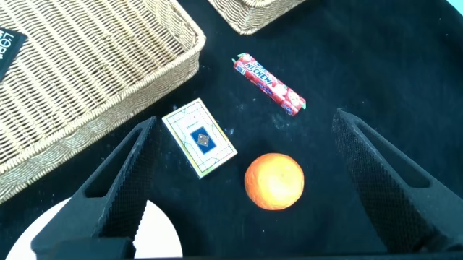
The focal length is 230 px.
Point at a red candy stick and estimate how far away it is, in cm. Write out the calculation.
Location: (247, 65)
Opposite edges: (239, 58), (300, 109)
Span in the image = √((300 − 239)² + (109 − 58)²) = 80 px
Physical span ≈ 12.2 cm
Depth = focal length × physical span ÷ span in the image = 230 × 12.2 ÷ 80 = 35.1 cm
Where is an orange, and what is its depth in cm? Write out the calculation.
Location: (273, 177)
Opposite edges: (254, 161), (294, 201)
Span in the image = √((294 − 254)² + (201 − 161)²) = 57 px
Physical span ≈ 6.5 cm
Depth = focal length × physical span ÷ span in the image = 230 × 6.5 ÷ 57 = 26.2 cm
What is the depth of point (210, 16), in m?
0.401
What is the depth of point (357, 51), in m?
0.452
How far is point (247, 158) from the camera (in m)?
0.334
